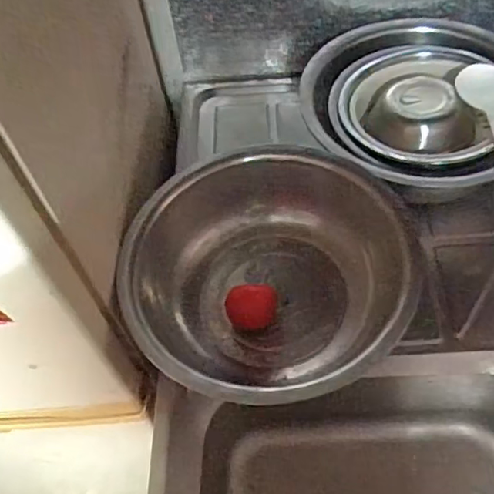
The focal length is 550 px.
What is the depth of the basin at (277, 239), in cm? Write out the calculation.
Endpoints: (115, 275), (424, 275)
Physical size ≈ 36.8 cm
Size in pixels = 424 − 115 = 309 px
Depth = focal length × physical size / size in pixels = 550 × 36.8 / 309 = 65.5 cm
